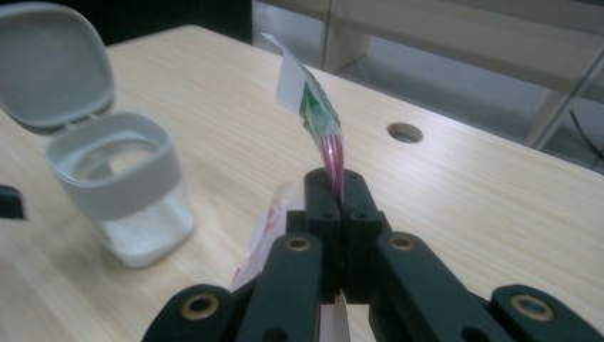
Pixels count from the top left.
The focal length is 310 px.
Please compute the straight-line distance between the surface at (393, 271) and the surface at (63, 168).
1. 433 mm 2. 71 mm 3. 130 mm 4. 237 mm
4

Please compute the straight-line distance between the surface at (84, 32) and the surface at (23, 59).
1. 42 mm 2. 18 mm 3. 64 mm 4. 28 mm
1

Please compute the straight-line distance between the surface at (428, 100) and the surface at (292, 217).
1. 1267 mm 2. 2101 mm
2

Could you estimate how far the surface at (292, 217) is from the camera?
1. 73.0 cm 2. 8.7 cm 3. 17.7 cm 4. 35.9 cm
2

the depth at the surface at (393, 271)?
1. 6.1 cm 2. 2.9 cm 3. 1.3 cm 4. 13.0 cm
1

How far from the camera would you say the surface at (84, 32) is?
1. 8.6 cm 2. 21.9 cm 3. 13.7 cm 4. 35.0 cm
2

